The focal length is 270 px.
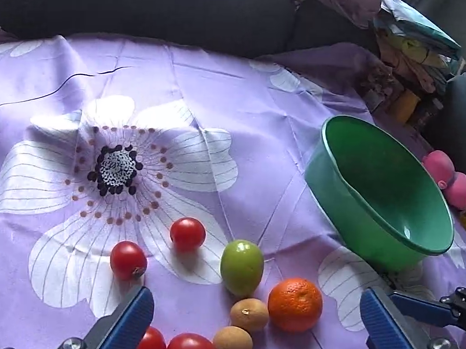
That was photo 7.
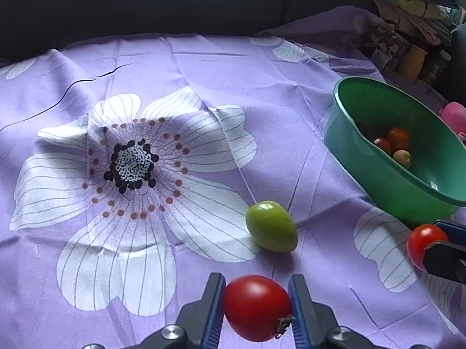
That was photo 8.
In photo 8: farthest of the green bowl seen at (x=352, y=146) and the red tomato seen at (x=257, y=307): the green bowl
